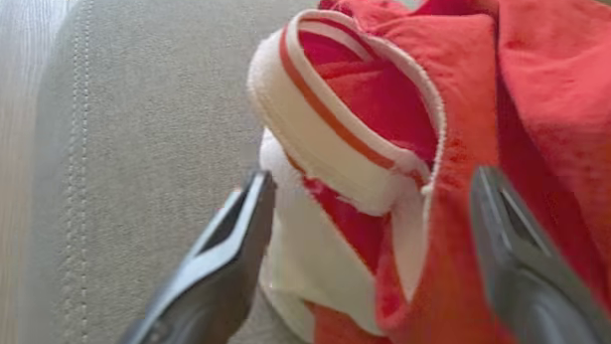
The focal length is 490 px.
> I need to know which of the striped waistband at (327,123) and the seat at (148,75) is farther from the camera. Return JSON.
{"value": "seat"}
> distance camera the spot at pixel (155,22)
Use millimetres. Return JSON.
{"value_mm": 324}
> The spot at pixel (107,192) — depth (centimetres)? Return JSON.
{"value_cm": 24.7}
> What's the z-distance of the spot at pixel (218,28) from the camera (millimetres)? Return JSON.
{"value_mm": 321}
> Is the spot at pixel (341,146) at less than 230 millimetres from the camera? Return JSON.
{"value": true}
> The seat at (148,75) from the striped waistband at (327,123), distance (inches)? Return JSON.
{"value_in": 7.6}
